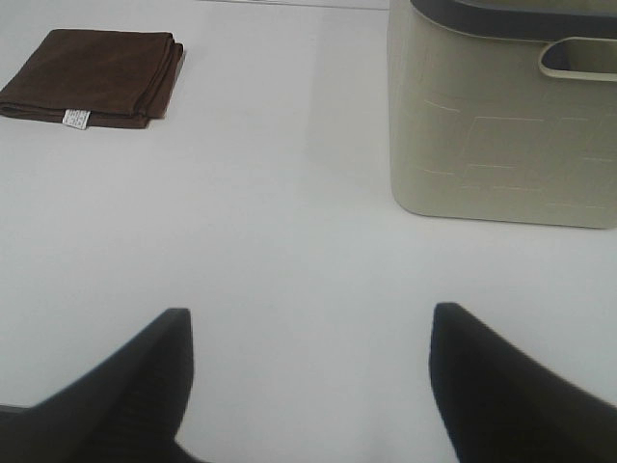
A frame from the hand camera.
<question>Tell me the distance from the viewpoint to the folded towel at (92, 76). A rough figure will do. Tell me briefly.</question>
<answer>Roughly 55 cm from the viewpoint.</answer>
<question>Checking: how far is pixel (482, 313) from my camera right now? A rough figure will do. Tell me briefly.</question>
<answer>39 cm, roughly.</answer>
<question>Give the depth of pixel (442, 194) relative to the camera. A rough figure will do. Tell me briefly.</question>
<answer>42 cm.</answer>
